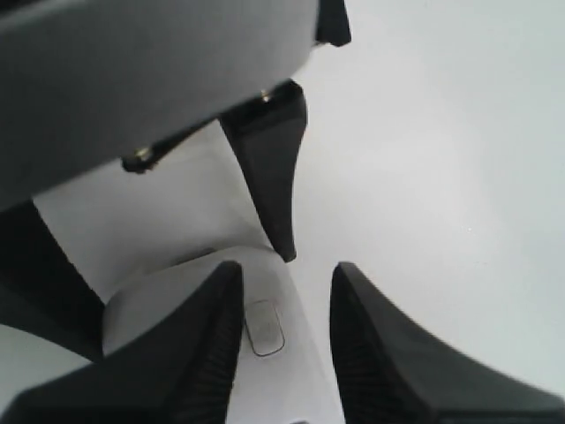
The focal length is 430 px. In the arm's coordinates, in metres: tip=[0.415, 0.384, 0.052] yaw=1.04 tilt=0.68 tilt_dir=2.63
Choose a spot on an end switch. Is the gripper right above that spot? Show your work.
End switch: pixel (265, 327)
Going straight down, the gripper lands at: (284, 320)
Offset right in the picture ~ -0.007 m
Offset up in the picture ~ -0.003 m
Picture right, in the arm's axes = (cos(yaw), sin(yaw)) = (cos(1.04), sin(1.04)) = (0.506, 0.862)
Picture up, in the arm's axes = (-sin(yaw), cos(yaw)) = (-0.862, 0.506)
Move = offset right * picture right + offset up * picture up = -0.007 * (0.506, 0.862) + (-0.003) * (-0.862, 0.506) = (-0.001, -0.008) m
Target = tip + move = (0.415, 0.384) + (-0.001, -0.008) = (0.414, 0.376) m
Distance to move = sqrt((-0.001)**2 + (-0.008)**2) = 0.008 m
Lined up (within 0.02 m)? 0.008 < 0.02, so yes
